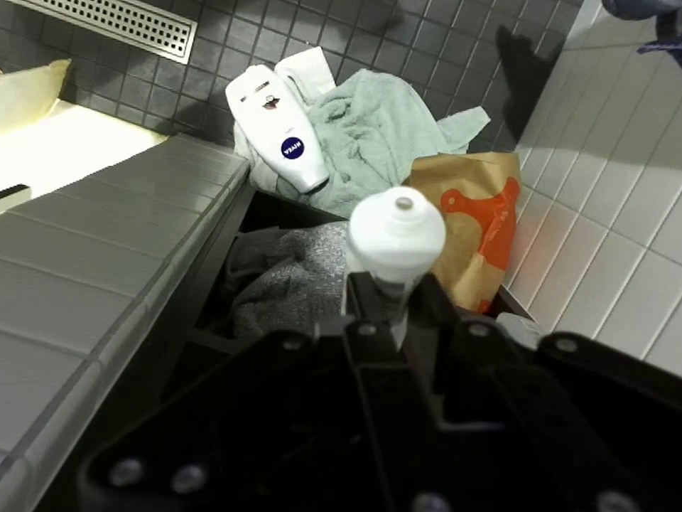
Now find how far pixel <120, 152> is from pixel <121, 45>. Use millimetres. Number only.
230

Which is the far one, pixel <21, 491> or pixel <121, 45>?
pixel <121, 45>

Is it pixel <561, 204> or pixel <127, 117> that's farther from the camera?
pixel <127, 117>

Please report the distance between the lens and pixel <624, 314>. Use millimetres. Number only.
587

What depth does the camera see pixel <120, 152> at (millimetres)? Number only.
809

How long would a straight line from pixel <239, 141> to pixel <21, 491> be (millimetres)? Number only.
816

